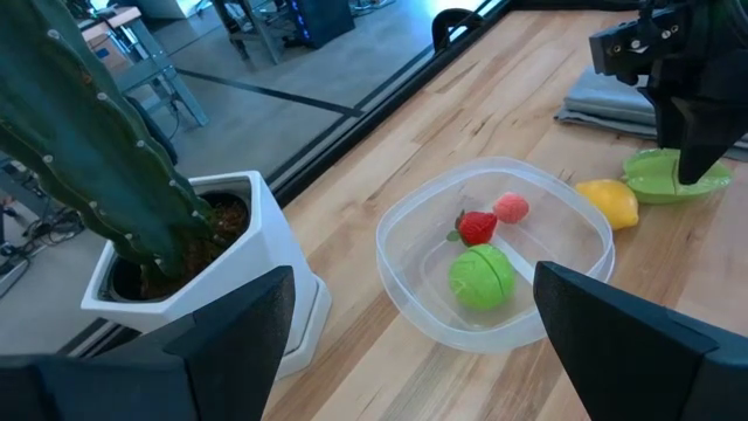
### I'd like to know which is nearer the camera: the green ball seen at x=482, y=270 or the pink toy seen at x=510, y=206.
The green ball

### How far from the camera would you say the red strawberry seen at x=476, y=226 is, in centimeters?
Around 34.4 centimeters

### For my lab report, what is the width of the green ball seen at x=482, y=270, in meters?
Around 0.048 meters

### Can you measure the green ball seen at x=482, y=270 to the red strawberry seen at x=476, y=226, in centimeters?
Around 6.2 centimeters

